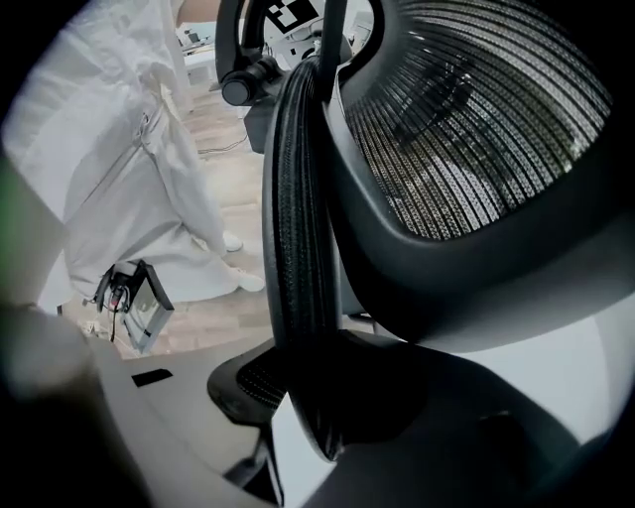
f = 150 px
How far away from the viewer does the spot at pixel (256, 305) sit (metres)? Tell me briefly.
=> The estimated depth of the spot at pixel (256, 305) from the camera is 0.872 metres.
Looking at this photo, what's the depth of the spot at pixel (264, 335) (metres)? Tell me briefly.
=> The spot at pixel (264, 335) lies at roughly 0.840 metres from the camera.
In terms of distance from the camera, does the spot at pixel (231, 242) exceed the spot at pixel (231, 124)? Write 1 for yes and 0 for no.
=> 0
